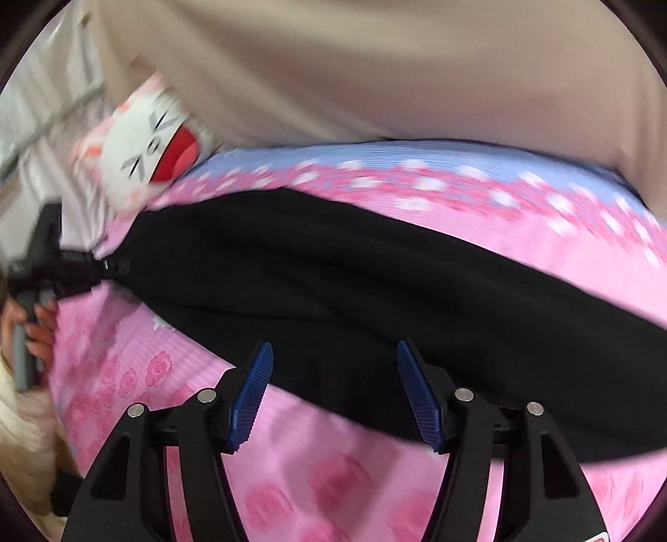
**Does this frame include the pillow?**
yes

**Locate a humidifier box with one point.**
not found

